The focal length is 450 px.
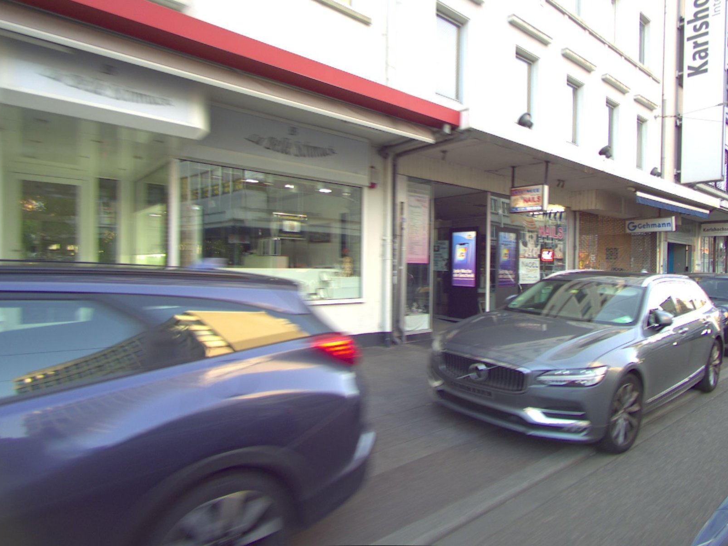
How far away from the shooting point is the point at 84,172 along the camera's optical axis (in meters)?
7.13

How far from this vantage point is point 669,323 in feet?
14.2

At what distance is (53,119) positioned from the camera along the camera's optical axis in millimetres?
4402

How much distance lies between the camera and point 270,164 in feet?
20.9

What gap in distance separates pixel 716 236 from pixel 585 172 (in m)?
15.5

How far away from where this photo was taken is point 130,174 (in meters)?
7.50

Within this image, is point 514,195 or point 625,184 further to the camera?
point 625,184

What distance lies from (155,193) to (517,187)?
9.21 m

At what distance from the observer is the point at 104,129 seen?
4.74 metres

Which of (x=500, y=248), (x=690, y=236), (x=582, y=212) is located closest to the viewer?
(x=500, y=248)

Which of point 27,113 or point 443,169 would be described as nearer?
point 27,113

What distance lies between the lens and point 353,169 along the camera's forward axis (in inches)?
282

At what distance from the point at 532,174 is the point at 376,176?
4.31 metres

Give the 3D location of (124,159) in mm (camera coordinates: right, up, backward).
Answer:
(-3150, 1443, -6090)

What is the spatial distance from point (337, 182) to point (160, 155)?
2.68m

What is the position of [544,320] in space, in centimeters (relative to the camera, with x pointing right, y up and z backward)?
(179, -45, -440)

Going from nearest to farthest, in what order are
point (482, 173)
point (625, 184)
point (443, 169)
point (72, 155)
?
1. point (72, 155)
2. point (443, 169)
3. point (482, 173)
4. point (625, 184)

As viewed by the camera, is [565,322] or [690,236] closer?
[565,322]

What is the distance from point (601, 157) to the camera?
501 inches

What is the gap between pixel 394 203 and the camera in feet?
25.6

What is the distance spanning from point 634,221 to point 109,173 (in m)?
13.5

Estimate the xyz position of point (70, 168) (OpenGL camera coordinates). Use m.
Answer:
(-4.39, 1.51, -6.95)

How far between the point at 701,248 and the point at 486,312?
1855 cm
